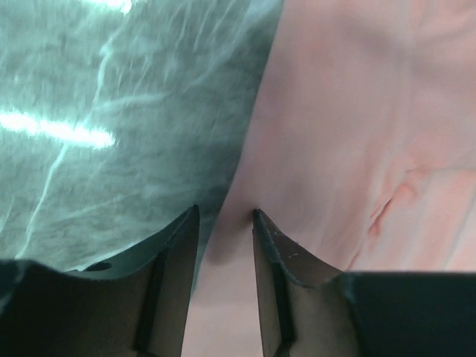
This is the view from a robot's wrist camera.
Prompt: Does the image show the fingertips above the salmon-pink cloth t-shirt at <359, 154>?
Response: no

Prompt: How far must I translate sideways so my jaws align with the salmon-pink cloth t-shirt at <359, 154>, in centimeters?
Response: 7.2 to the right

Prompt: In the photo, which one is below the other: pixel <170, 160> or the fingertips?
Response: the fingertips

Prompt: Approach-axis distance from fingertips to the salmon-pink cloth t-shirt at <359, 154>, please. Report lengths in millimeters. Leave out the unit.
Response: 31

